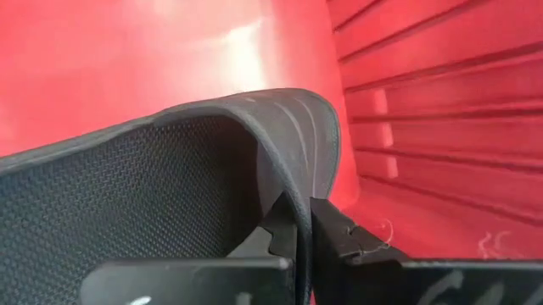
Estimate how far from the lens the spot at (19,120) is. Measure in m. Format: JSON
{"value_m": 0.228}
How far back from the lens is the spot at (280,247) (m)? Format: JSON
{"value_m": 0.062}
Tell me the distance from the viewpoint to the spot at (168,51). Measure in m. Format: JSON
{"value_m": 0.261}
Checking: how far is the spot at (342,263) from my camera right now (m)? Format: JSON
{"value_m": 0.058}
Between the spot at (280,247) and the spot at (168,51), what's the distance (m)? Format: JSON
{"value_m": 0.253}
How do the spot at (523,136) and the spot at (293,35) compare, which is closer to the camera? Format: JSON
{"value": "spot at (523,136)"}
What's the 3D distance the spot at (385,188) to the spot at (523,136) (m)? Format: JSON
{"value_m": 0.128}
Estimate the true distance between the spot at (19,120) and the spot at (342,263). Measure in m. Format: JSON
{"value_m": 0.289}
